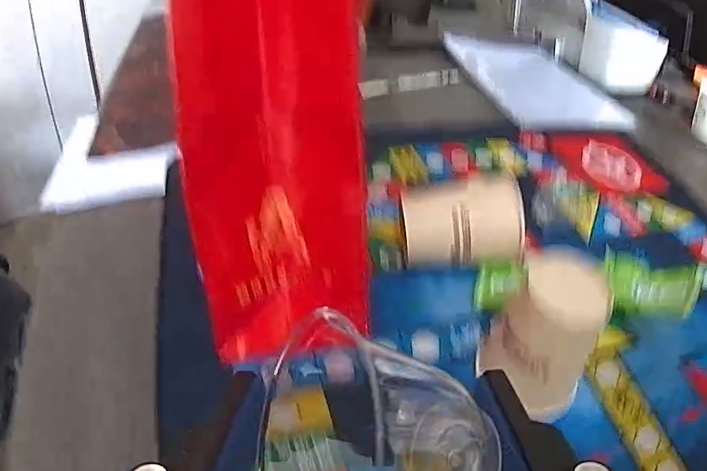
Using clock directions with 12 straight ahead, is the tan paper cup seen at (543, 337) nearer 9 o'clock or 3 o'clock for someone in front of the camera facing it? 9 o'clock
If a hand at the photo's centre retreats from the beige paper cup seen at (464, 220), does it go left or right? left
With x increasing rightward, is the step dx from the image centre to the tan paper cup seen at (543, 337) positive? yes
